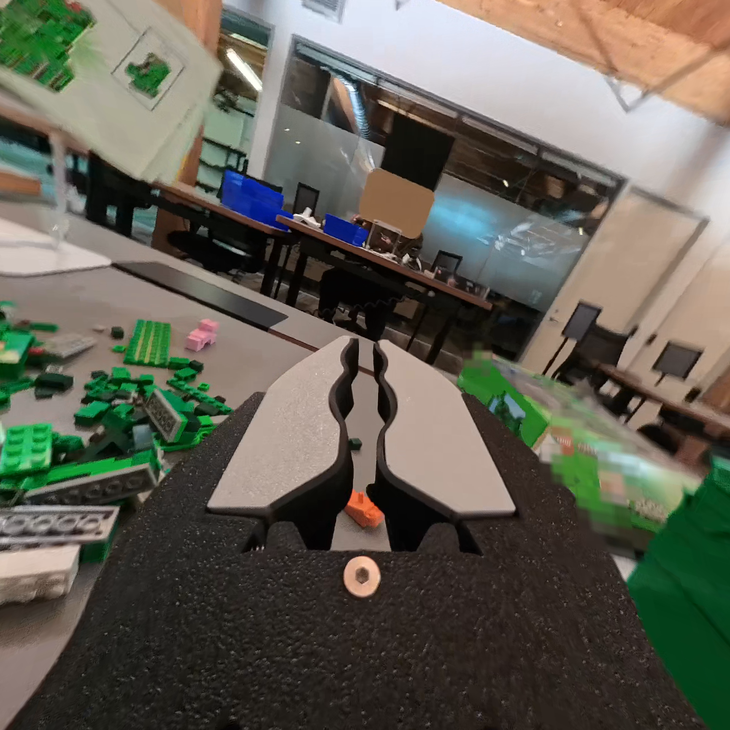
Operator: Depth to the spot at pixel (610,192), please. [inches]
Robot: ~128.3 inches
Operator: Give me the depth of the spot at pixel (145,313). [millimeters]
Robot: ~360 millimeters
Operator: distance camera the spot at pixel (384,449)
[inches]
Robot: ~3.0 inches
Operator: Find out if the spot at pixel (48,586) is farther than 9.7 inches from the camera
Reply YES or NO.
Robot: NO
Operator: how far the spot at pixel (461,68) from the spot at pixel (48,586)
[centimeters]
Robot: ~429.7 centimeters
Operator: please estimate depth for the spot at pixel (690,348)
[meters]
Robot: ~2.705 meters
